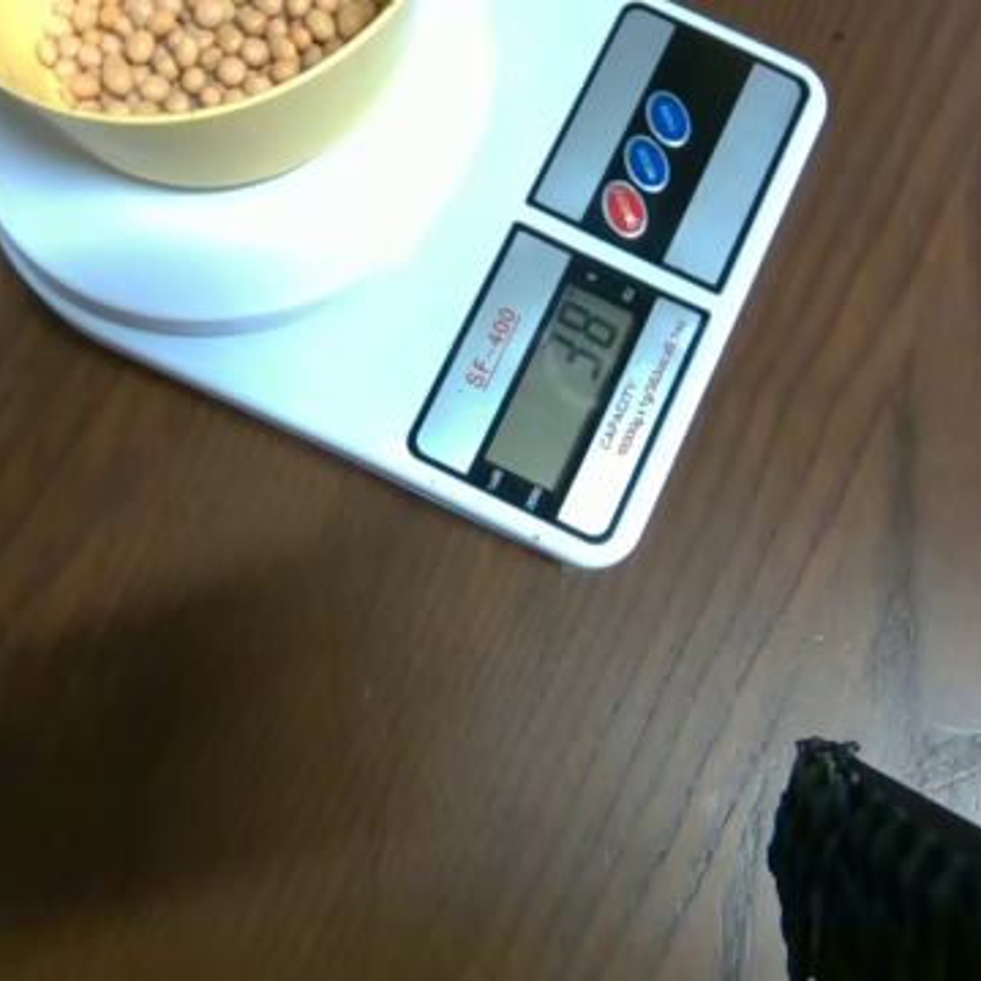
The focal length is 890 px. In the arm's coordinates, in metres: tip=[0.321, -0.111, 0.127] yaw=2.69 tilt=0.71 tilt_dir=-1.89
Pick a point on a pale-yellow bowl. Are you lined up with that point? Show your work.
Pale-yellow bowl: at (246, 140)
Where the gripper would land if lowered straight down: (428, 752)
Gap right in the picture ≈ -0.035 m
Gap up in the picture ≈ 0.129 m
Picture right, in the arm's axes = (cos(yaw), sin(yaw)) = (cos(2.69), sin(2.69)) = (-0.900, 0.436)
Picture up, in the arm's axes = (-sin(yaw), cos(yaw)) = (-0.436, -0.900)
Move = gap right * picture right + gap up * picture up = -0.035 * (-0.900, 0.436) + 0.129 * (-0.436, -0.900) = (-0.025, -0.131) m
New position = tip + move = (0.321, -0.111) + (-0.025, -0.131) = (0.296, -0.242) m
Distance to move = sqrt((-0.025)^2 + (-0.131)^2) = 0.133 m
Lined up (within 0.02 m)? 0.133 >= 0.02, so no
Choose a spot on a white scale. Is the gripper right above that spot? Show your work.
White scale: at (453, 301)
Where the gripper would land if lowered straight down: (428, 752)
Gap right in the picture ≈ 0.009 m
Gap up in the picture ≈ 0.111 m
Picture right, in the arm's axes = (cos(yaw), sin(yaw)) = (cos(2.69), sin(2.69)) = (-0.900, 0.436)
Picture up, in the arm's axes = (-sin(yaw), cos(yaw)) = (-0.436, -0.900)
Move = gap right * picture right + gap up * picture up = 0.009 * (-0.900, 0.436) + 0.111 * (-0.436, -0.900) = (-0.056, -0.096) m
New position = tip + move = (0.321, -0.111) + (-0.056, -0.096) = (0.265, -0.207) m
Distance to move = sqrt((-0.056)^2 + (-0.096)^2) = 0.111 m
Lined up (within 0.02 m)? 0.111 >= 0.02, so no
